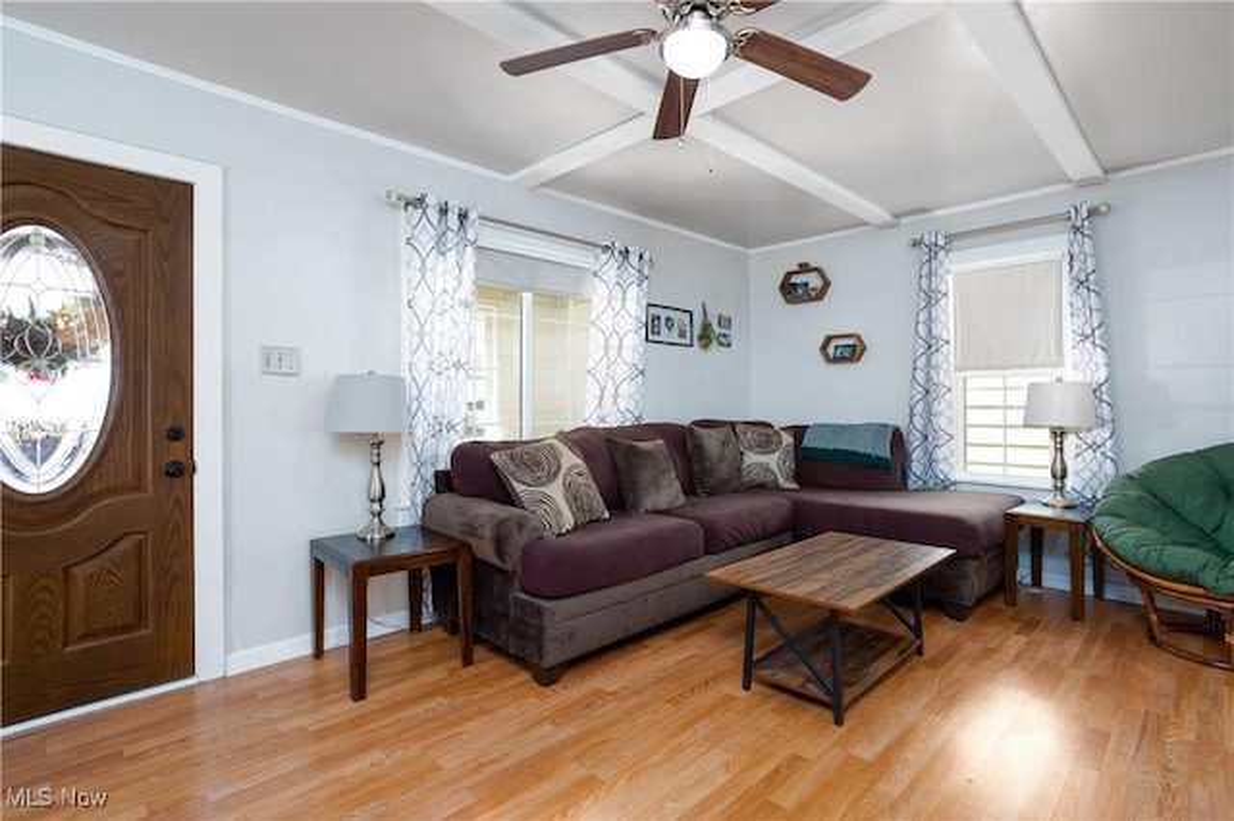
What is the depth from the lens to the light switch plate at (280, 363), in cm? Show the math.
Opposite edges: (259, 360), (301, 360)
Physical span parallel to the image plane ≈ 18.4 cm
Span in the image = 301 - 259 = 42 px
Focal length ≈ 620 px
Depth = focal length · physical span / span in the image = 620 · 18.4 / 42 = 271.6 cm
